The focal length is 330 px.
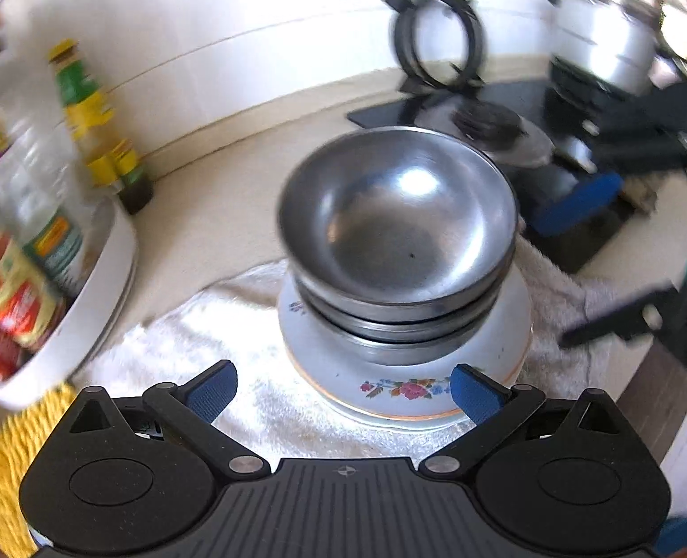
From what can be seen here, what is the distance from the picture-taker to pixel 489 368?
0.579 ft

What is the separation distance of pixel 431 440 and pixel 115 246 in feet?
1.039

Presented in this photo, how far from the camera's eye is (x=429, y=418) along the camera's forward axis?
163 mm

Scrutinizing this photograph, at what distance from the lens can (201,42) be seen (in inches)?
13.64

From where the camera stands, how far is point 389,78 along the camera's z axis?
532mm

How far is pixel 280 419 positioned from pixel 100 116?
38.8cm

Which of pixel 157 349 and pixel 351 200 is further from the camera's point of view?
pixel 157 349

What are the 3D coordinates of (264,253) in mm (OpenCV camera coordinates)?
(-73, -24, 303)

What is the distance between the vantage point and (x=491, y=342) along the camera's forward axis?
0.188 metres

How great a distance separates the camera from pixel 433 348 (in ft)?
0.481

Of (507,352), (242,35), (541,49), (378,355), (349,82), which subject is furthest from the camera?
(541,49)

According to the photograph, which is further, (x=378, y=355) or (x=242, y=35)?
(x=242, y=35)

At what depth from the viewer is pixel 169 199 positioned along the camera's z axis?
1.285ft

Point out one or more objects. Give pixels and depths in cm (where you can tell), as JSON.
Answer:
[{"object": "black ring stand", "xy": [441, 42]}, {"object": "floral bowl", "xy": [405, 389], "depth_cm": 17.3}]

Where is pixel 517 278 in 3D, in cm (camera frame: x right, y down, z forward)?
(12.6, -0.1, 21.7)

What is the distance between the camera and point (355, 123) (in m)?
0.458

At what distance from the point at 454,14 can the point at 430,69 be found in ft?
0.465

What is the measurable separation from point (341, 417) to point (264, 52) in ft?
1.623
